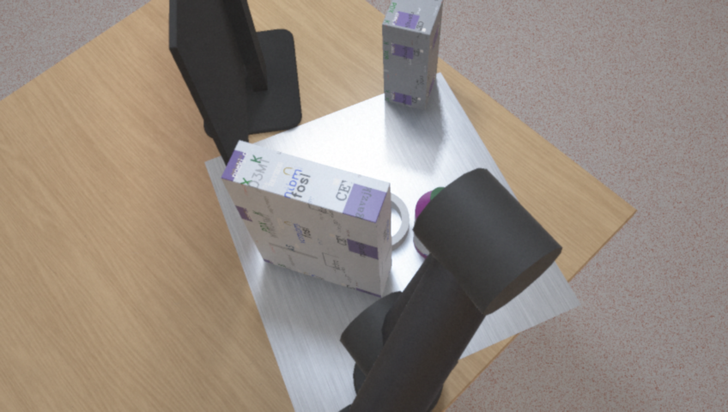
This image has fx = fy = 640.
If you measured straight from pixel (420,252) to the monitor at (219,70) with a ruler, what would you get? About 39.7 cm.
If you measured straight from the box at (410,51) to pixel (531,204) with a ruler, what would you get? About 30.7 cm.
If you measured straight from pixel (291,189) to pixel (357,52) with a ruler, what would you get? About 50.4 cm.
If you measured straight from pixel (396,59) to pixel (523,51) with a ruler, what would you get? About 131.9 cm.
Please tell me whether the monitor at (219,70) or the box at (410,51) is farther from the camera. Looks like the box.
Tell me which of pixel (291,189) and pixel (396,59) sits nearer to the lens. Pixel (291,189) is closer.
